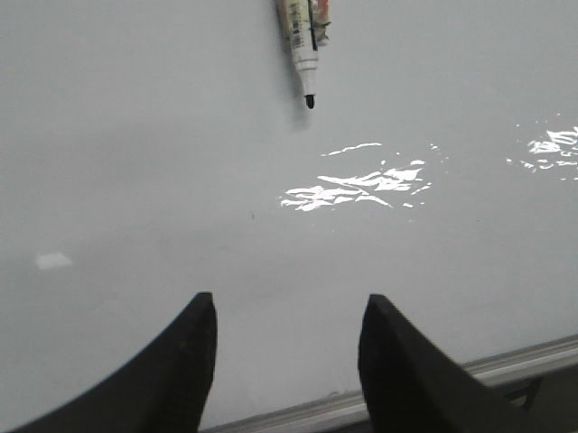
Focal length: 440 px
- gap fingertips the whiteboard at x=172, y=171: 6.8 in
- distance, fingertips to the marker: 6.7 in
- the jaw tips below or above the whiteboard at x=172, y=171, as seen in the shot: below
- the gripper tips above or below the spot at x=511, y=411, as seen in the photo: above
